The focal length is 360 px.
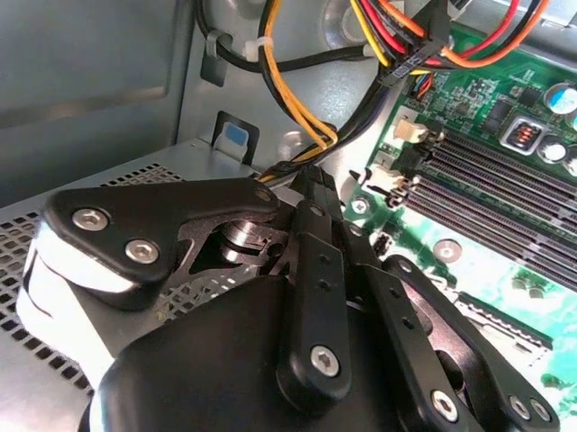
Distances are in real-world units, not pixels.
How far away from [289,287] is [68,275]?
46 mm

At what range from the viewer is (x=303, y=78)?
166mm

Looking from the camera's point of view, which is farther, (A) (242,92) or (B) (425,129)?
(A) (242,92)

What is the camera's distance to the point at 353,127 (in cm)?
14.5

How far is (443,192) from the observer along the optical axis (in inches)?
5.66

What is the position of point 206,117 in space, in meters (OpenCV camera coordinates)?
(-0.044, -0.053, 0.195)

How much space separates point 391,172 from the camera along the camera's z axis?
0.140 m

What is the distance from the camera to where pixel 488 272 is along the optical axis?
155 mm

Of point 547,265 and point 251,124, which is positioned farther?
point 251,124

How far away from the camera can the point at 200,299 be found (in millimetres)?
115

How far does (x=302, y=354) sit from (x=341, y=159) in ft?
0.404

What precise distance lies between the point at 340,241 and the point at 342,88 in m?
0.078

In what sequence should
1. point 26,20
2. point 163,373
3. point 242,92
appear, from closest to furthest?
point 163,373, point 26,20, point 242,92

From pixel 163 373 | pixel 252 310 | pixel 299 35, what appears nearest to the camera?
pixel 163 373

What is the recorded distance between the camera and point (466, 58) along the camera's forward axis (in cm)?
10.9

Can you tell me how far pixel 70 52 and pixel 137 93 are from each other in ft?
0.135

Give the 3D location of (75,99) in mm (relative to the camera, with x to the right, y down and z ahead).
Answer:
(-83, -45, 137)

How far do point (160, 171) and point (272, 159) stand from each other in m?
0.057

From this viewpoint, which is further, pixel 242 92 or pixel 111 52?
pixel 242 92

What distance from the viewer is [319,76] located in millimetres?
162

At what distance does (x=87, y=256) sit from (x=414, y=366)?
0.066 m

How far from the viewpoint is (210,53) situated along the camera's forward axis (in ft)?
0.573

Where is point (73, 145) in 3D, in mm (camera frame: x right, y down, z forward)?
(-91, -29, 150)
